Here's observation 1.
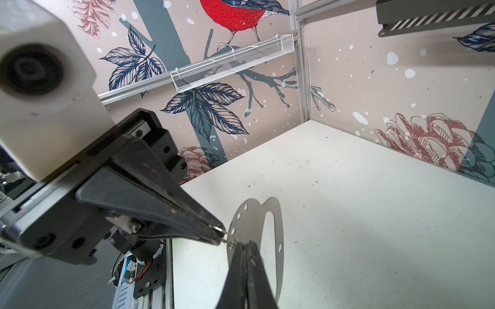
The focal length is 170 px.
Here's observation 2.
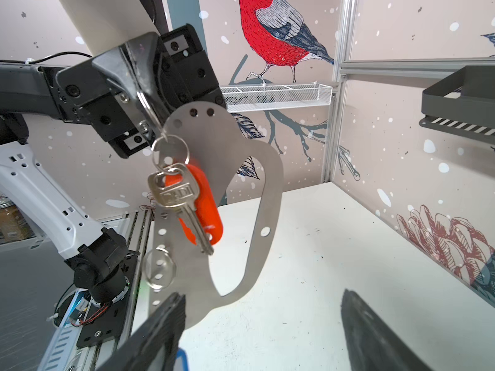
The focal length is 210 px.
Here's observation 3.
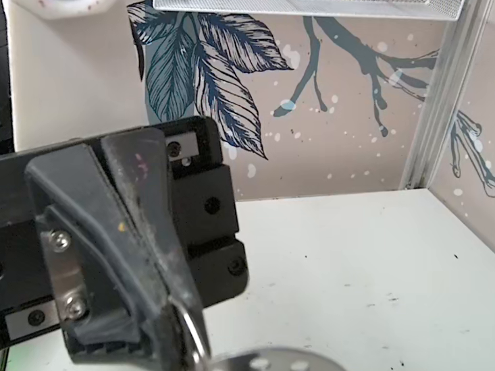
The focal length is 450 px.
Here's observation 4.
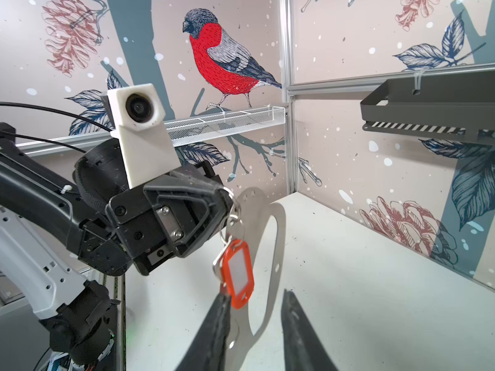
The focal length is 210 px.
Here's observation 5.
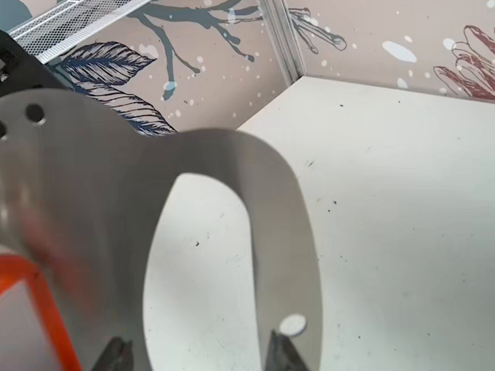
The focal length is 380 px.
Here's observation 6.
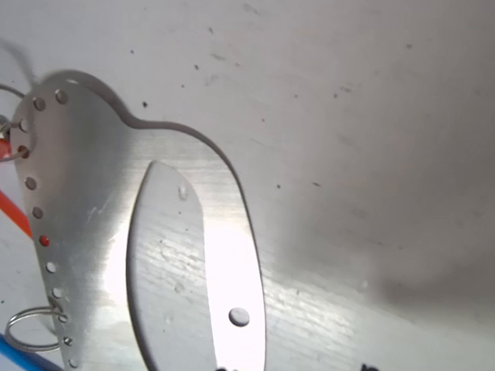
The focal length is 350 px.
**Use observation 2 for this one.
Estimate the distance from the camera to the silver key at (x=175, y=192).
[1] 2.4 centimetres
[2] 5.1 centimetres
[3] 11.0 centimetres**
[3] 11.0 centimetres

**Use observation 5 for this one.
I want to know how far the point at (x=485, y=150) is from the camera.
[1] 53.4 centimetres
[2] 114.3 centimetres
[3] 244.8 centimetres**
[1] 53.4 centimetres

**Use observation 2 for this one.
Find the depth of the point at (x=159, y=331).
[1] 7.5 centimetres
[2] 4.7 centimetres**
[1] 7.5 centimetres

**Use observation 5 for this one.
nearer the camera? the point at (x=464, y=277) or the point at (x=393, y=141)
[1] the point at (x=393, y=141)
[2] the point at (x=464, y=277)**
[2] the point at (x=464, y=277)

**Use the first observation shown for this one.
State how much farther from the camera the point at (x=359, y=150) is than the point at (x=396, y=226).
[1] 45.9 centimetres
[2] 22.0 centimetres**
[2] 22.0 centimetres

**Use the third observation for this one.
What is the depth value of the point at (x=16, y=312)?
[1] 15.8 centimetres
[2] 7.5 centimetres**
[1] 15.8 centimetres

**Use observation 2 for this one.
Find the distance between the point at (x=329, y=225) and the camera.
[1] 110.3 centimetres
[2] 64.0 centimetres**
[2] 64.0 centimetres

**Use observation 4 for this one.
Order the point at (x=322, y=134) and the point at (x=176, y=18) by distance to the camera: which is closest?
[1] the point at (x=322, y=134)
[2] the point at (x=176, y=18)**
[2] the point at (x=176, y=18)

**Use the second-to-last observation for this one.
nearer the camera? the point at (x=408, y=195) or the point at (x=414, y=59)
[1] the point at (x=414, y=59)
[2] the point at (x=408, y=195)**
[2] the point at (x=408, y=195)

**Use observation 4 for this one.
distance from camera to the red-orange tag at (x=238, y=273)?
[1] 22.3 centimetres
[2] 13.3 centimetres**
[2] 13.3 centimetres

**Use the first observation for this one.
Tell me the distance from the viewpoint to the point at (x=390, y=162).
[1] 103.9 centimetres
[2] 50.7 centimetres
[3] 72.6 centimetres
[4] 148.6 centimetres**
[2] 50.7 centimetres

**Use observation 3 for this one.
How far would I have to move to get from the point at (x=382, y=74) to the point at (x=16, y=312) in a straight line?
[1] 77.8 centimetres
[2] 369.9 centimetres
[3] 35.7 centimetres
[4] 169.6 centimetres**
[1] 77.8 centimetres

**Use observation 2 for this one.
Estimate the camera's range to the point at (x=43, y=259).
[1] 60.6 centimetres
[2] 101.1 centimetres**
[1] 60.6 centimetres

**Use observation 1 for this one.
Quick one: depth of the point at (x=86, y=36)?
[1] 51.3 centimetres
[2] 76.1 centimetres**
[1] 51.3 centimetres

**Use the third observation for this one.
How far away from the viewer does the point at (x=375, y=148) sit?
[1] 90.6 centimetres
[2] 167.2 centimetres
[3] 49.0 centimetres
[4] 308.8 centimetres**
[1] 90.6 centimetres

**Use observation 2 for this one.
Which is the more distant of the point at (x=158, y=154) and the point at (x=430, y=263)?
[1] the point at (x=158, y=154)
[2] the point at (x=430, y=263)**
[2] the point at (x=430, y=263)

